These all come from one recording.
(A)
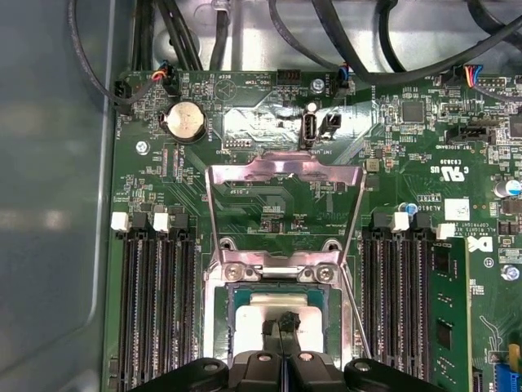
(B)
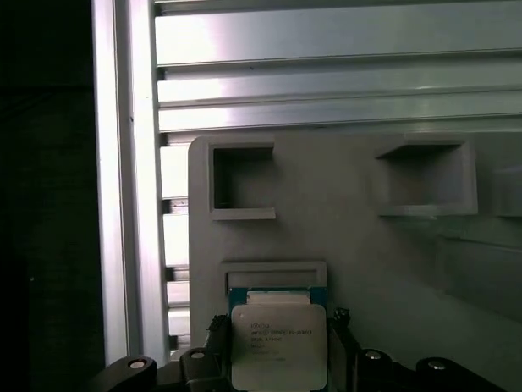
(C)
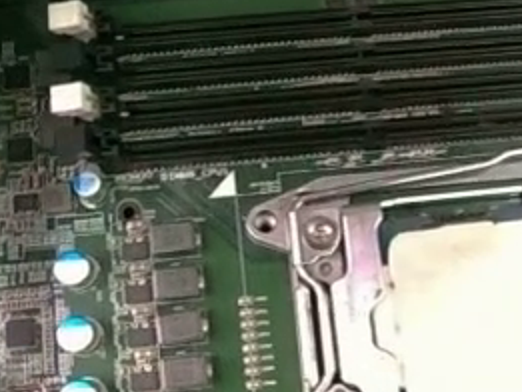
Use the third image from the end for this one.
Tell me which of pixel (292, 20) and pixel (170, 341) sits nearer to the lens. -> pixel (170, 341)
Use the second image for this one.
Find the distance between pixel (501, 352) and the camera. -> 19.2 cm
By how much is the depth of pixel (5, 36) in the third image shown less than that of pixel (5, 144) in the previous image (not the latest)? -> 81.8 cm
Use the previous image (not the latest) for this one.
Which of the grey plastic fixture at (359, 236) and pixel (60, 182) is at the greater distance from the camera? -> pixel (60, 182)
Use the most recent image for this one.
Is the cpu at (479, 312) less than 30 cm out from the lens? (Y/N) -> Y
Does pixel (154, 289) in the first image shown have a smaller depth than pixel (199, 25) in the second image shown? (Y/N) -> Y
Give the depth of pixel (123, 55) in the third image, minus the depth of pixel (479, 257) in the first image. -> 3.3 cm
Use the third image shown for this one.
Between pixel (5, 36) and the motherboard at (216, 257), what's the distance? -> 7.8 cm
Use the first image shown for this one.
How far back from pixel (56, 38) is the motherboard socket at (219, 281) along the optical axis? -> 3.8 cm
